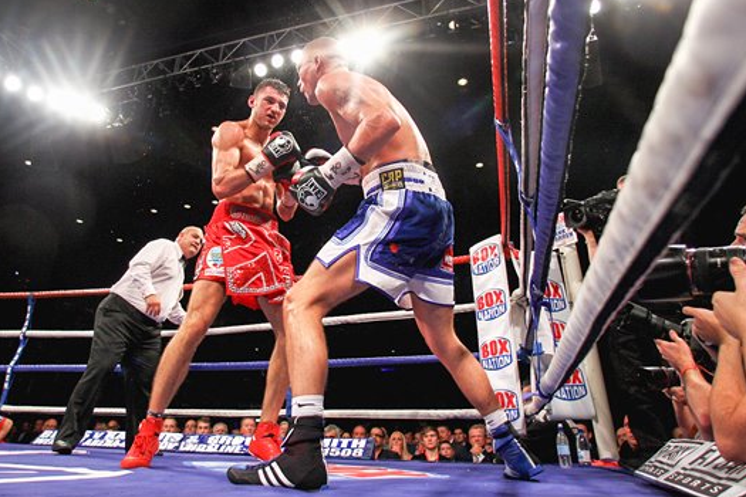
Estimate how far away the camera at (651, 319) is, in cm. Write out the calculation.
Opposite edges: (622, 311), (691, 334)
Physical size ≈ 23.4 cm
Size in pixels = √((691 - 622)² + (334 - 311)²) = 73 px
Focal length ≈ 490 px
Depth = focal length · physical size / size in pixels = 490 · 23.4 / 73 = 157.1 cm
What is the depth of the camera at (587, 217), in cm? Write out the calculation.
Opposite edges: (562, 205), (613, 205)
Physical size ≈ 14.3 cm
Size in pixels = 613 - 562 = 51 px
Depth = focal length · physical size / size in pixels = 490 · 14.3 / 51 = 137.4 cm
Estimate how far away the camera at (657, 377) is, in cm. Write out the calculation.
Opposite edges: (640, 376), (679, 378)
Physical size ≈ 14.5 cm
Size in pixels = √((679 - 640)² + (378 - 376)²) = 39 px
Depth = focal length · physical size / size in pixels = 490 · 14.5 / 39 = 182.2 cm
